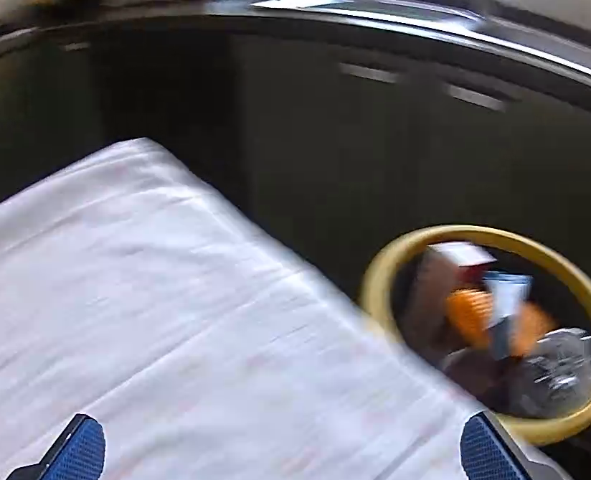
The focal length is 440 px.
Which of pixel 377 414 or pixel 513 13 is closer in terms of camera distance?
pixel 377 414

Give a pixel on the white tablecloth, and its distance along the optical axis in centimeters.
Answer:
[153, 372], 22.8 centimeters

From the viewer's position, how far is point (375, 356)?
23.9 centimetres

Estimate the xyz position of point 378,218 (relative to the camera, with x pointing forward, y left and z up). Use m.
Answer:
(0.858, -0.162, 0.044)

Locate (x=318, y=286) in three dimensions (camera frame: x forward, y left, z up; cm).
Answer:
(28.8, -1.5, -3.0)

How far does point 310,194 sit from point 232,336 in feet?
2.309

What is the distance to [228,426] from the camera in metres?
0.202

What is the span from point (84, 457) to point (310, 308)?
18.9cm

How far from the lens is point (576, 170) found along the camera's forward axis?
0.563m

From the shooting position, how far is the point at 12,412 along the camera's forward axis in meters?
0.200

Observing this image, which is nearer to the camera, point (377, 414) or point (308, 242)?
point (377, 414)

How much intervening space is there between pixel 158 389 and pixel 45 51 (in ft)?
4.838

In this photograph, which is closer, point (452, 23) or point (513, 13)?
point (452, 23)

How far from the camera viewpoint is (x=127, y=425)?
20.1cm

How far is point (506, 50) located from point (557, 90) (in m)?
0.100

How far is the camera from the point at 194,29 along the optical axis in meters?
0.865

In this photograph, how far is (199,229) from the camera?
0.336 meters

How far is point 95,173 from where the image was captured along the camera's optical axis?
14.97 inches
